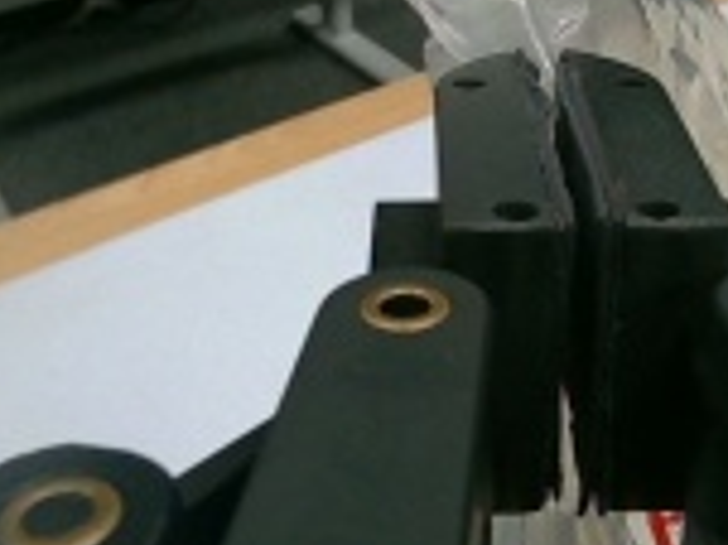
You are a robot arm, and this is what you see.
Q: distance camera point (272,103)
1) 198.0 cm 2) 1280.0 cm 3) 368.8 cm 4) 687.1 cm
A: 1
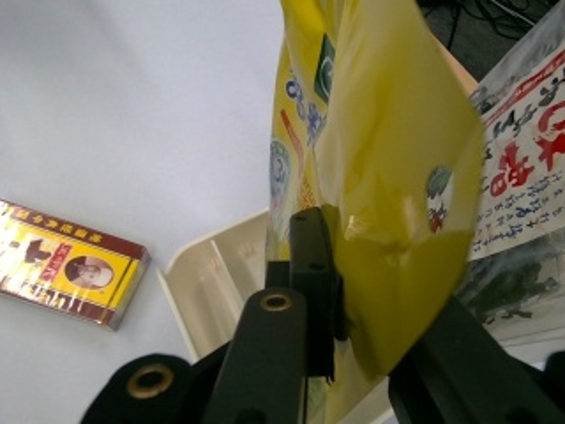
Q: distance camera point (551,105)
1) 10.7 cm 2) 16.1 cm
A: 2
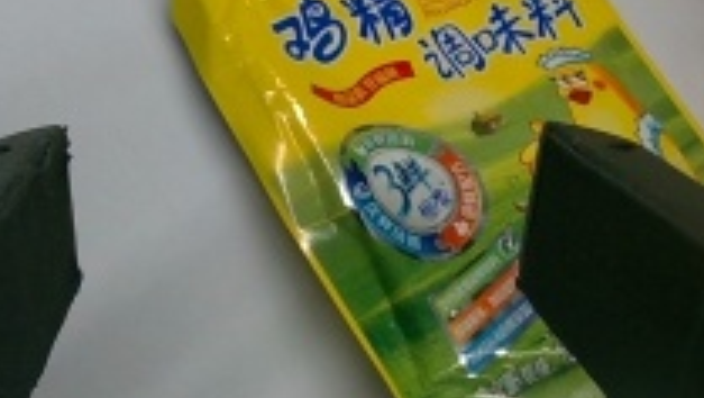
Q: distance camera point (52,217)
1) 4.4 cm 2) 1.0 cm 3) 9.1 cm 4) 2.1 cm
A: 3
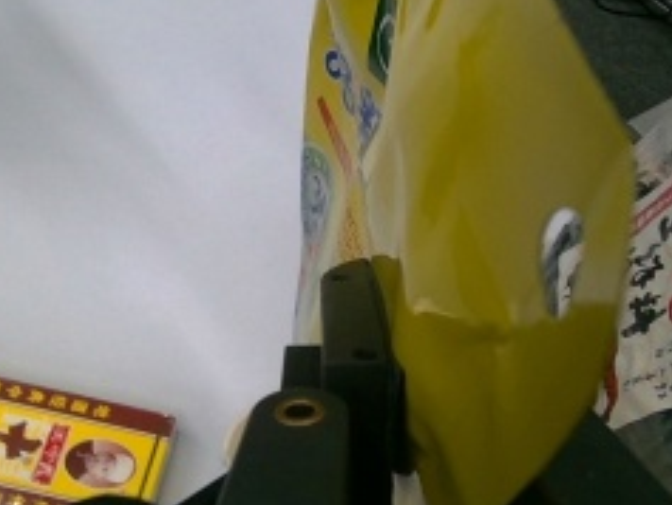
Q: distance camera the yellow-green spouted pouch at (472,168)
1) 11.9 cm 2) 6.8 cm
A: 2
